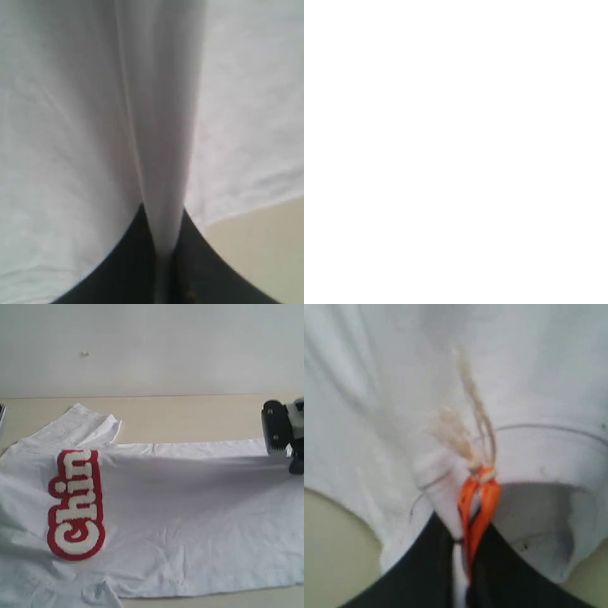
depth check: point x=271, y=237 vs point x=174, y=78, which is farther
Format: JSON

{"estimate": "point x=271, y=237"}

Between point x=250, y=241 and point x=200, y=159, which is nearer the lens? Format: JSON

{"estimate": "point x=200, y=159"}

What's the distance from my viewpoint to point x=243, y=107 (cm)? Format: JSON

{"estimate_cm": 20.0}

